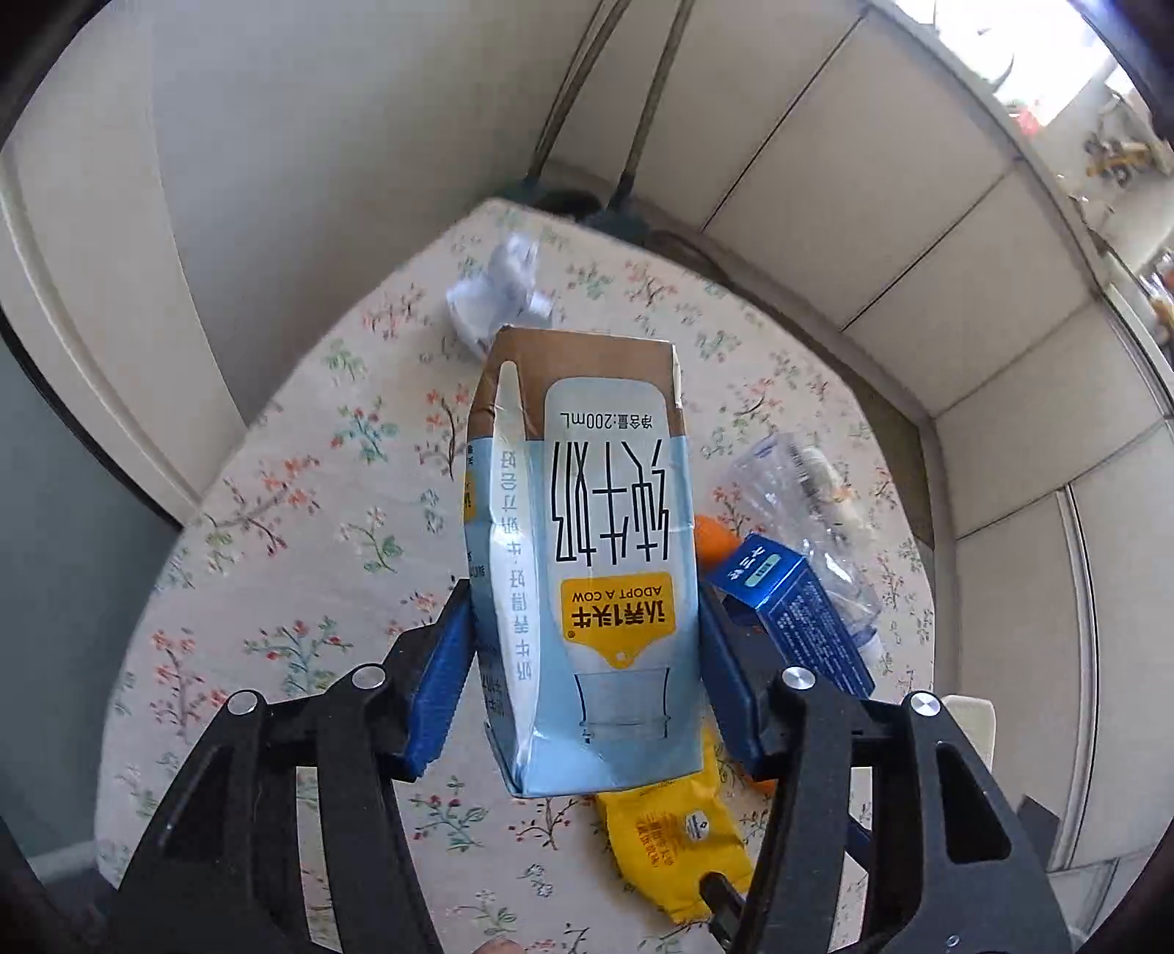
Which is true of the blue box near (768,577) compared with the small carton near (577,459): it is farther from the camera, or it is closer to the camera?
farther
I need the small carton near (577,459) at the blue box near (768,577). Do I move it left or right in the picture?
right
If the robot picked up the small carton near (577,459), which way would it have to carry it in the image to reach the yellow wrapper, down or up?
down
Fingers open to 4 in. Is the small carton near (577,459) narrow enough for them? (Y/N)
Y
